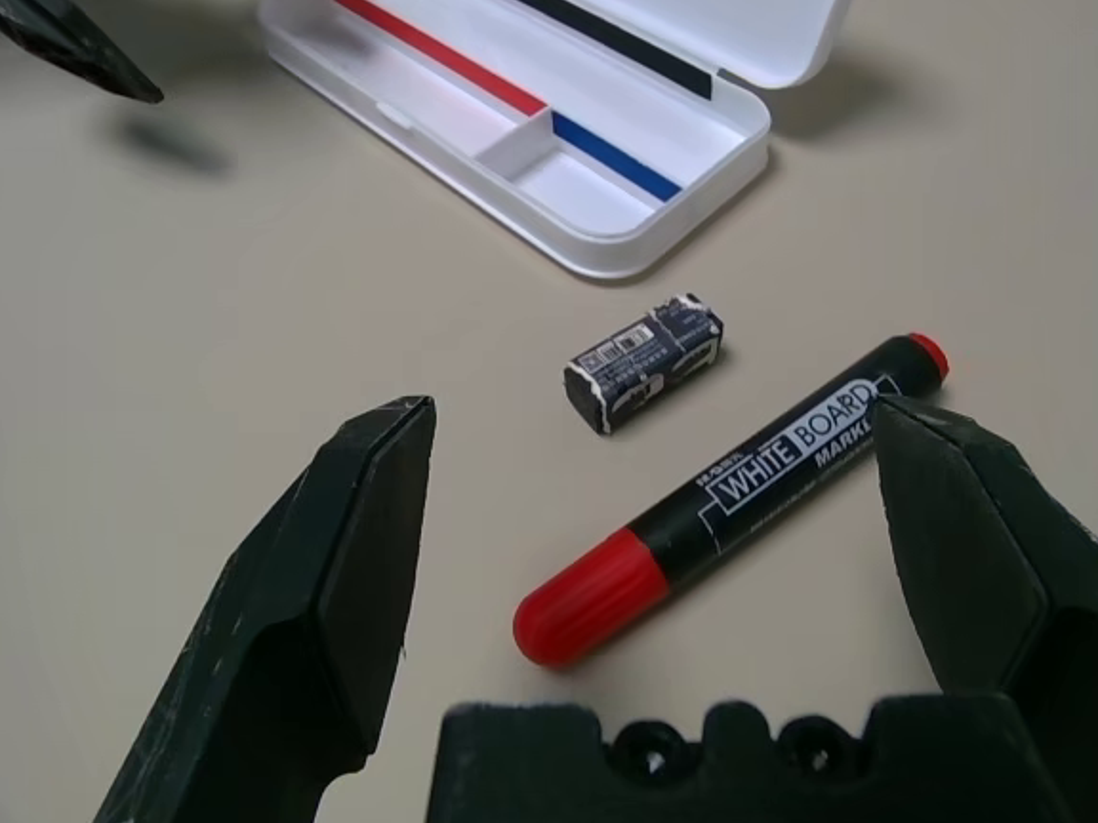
1. How long is the red cap in m? Round it.
Roughly 0.03 m.
2. Check whether the width of the red cap is under 0.037 m.
Yes.
